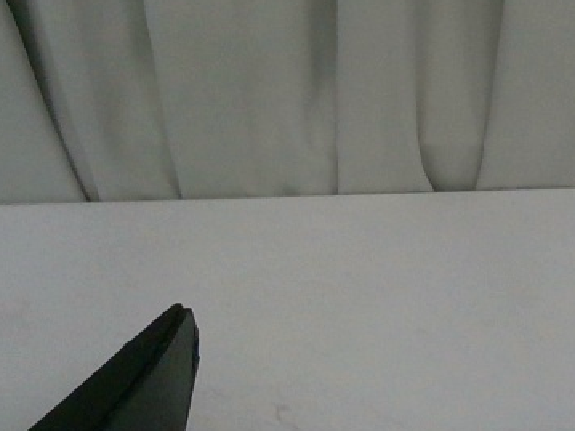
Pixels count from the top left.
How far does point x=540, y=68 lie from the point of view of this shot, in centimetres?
48.6 centimetres.

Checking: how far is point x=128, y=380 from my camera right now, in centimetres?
8.6 centimetres.

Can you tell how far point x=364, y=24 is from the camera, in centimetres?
48.0 centimetres.

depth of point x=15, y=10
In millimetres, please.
531 millimetres.

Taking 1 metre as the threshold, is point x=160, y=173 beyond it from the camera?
No.

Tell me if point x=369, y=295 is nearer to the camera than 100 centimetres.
Yes.

